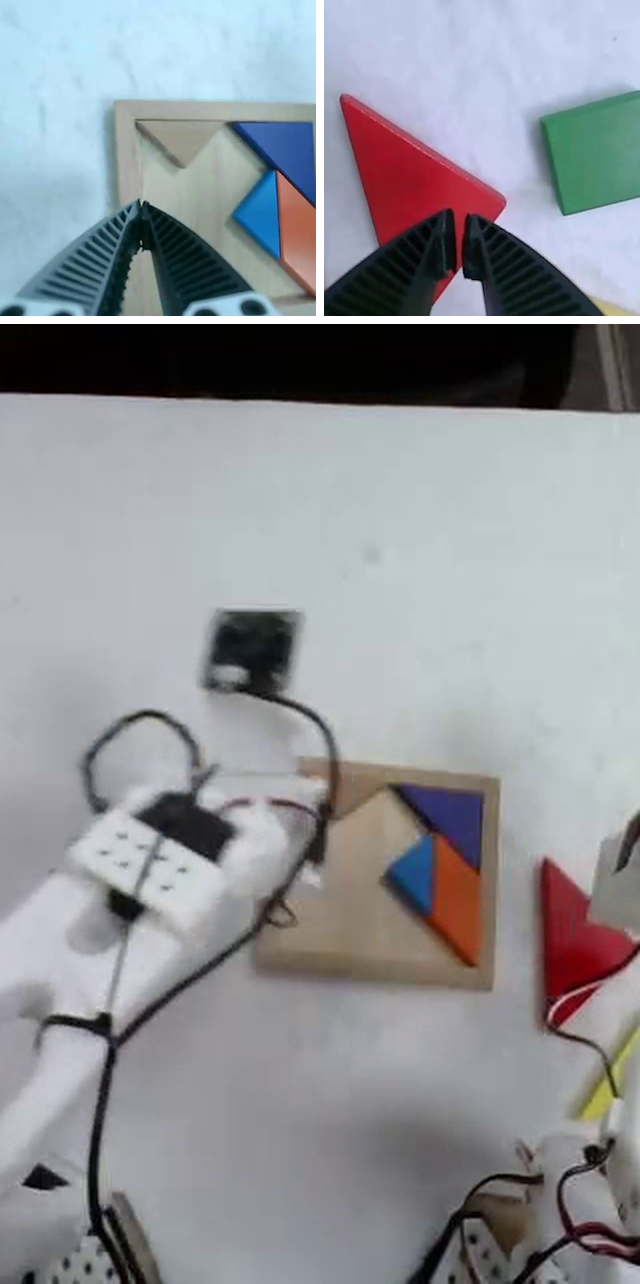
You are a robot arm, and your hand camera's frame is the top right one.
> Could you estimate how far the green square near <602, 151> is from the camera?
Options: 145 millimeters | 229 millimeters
145 millimeters
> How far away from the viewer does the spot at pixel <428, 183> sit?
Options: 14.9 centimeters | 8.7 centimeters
14.9 centimeters
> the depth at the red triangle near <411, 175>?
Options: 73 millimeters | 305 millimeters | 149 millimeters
149 millimeters
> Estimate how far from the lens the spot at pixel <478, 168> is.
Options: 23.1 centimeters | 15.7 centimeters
15.7 centimeters
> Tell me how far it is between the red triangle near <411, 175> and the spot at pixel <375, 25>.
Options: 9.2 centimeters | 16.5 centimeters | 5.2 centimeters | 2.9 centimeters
5.2 centimeters
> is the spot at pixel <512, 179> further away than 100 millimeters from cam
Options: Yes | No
Yes
